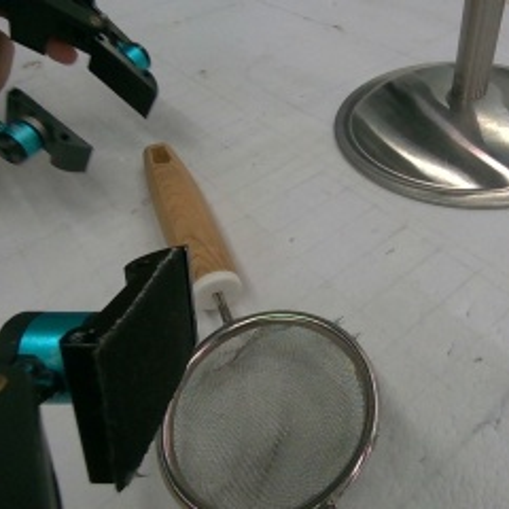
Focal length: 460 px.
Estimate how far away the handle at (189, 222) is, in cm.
19.2
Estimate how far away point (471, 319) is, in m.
0.172
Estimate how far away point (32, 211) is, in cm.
24.3
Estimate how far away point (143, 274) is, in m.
0.085
